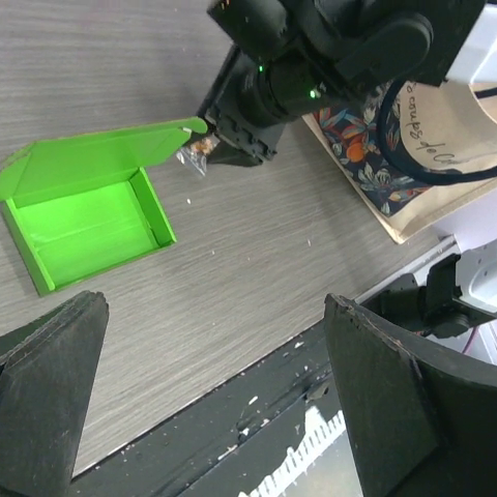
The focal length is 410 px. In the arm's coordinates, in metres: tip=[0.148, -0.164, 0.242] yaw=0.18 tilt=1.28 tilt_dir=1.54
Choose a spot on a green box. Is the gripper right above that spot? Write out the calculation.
Green box: pixel (83, 212)
Going straight down, the gripper lands at: (56, 351)
Error right in the picture ≈ 0.008 m
Error up in the picture ≈ 0.124 m
Picture right, in the arm's axes = (cos(yaw), sin(yaw)) = (cos(0.18), sin(0.18)) = (0.984, 0.179)
Picture up, in the arm's axes = (-sin(yaw), cos(yaw)) = (-0.179, 0.984)
Move = error right × picture right + error up × picture up = 0.008 × (0.984, 0.179) + 0.124 × (-0.179, 0.984) = (-0.014, 0.123) m
New position = tip + move = (0.148, -0.164) + (-0.014, 0.123) = (0.134, -0.041) m
Length of the move = √((-0.014)² + 0.123²) = 0.124 m
Lined up (within 0.02 m)? 0.124 ≥ 0.02, so no
